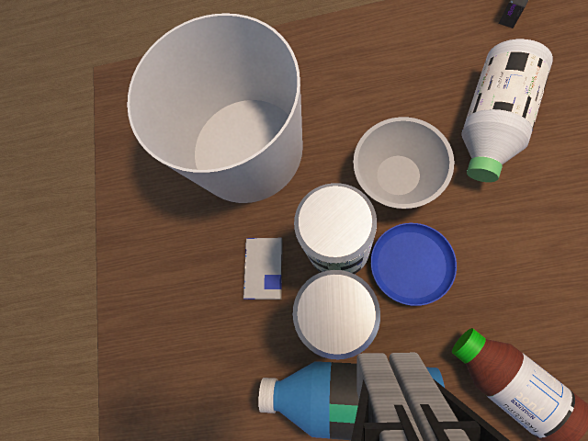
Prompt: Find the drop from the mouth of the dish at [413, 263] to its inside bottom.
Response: 0.4 in

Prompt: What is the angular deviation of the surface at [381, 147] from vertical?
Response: 34°

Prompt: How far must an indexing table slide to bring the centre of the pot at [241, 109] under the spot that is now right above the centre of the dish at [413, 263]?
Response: 9.0 in

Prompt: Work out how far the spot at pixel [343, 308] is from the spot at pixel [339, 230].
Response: 2.4 in

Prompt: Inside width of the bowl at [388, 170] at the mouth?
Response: 3.5 in

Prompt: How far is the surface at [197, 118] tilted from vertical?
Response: 6°

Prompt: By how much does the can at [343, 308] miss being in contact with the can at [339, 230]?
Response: 0.2 in

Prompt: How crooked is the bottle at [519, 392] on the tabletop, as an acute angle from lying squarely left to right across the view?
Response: 41°

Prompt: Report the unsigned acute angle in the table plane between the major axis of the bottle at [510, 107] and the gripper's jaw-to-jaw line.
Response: 67°

